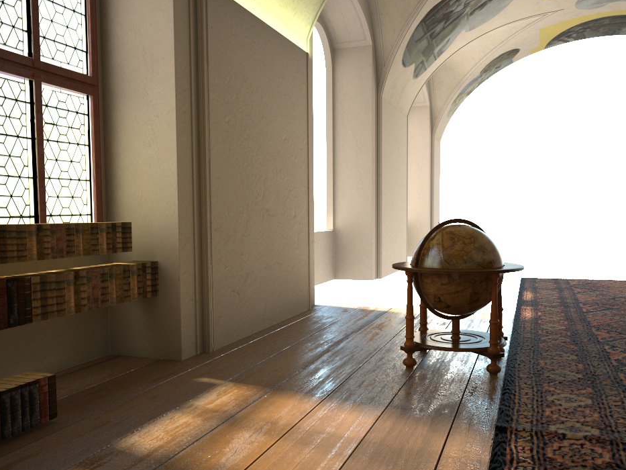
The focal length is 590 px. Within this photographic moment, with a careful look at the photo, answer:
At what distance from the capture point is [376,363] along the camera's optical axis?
19.5ft

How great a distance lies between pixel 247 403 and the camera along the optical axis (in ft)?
15.4

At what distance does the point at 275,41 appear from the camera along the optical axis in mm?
8125

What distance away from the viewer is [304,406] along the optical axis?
181 inches

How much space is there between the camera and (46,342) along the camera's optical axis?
5.58m

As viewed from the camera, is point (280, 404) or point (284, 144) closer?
point (280, 404)

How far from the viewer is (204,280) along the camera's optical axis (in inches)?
254

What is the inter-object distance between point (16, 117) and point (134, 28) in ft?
5.27

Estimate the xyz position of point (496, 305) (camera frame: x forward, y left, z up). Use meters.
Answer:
(5.46, -1.69, -0.65)

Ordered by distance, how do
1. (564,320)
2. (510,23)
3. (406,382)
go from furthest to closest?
(510,23) → (564,320) → (406,382)

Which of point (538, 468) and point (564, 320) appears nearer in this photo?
point (538, 468)

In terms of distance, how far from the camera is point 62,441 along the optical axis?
154 inches

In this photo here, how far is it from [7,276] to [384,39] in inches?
420

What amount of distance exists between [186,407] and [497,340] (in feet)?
9.35

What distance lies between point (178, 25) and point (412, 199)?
15753mm

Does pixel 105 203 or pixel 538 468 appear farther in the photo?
pixel 105 203

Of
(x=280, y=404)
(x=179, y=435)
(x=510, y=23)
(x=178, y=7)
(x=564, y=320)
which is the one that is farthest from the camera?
(x=510, y=23)

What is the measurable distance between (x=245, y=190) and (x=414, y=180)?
14446mm

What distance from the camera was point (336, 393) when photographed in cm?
495

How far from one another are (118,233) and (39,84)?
1500mm

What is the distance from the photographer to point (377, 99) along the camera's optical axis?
541 inches

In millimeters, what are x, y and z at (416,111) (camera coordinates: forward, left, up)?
(20875, -3593, 4276)

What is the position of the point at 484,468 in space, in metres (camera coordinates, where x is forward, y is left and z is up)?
(3.45, -1.00, -1.37)
